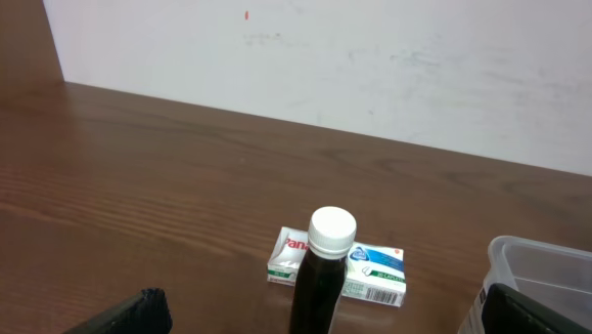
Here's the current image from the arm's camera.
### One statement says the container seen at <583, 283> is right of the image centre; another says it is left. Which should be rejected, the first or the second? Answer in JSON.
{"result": "the second"}

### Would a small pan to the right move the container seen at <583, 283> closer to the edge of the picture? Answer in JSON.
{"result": "no"}

